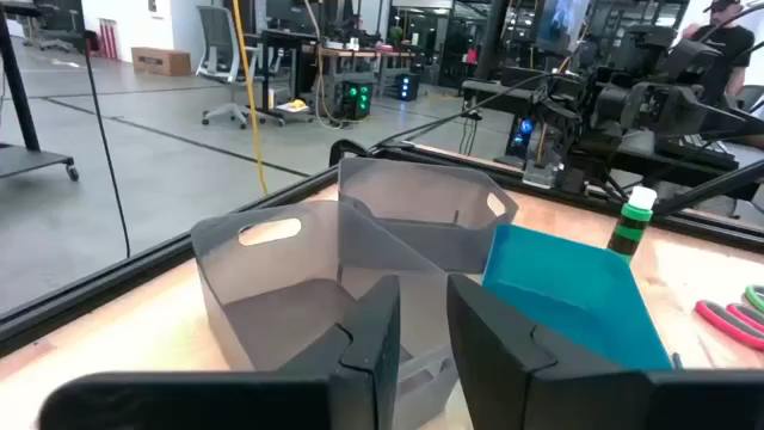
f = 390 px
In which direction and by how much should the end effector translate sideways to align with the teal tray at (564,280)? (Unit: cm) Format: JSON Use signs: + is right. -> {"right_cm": 17.7}
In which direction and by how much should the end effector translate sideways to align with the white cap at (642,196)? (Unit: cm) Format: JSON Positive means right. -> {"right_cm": 25.7}
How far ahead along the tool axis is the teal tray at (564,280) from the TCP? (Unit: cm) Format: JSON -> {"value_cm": 26.4}
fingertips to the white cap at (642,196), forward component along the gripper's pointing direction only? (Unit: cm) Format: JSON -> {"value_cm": 28.9}
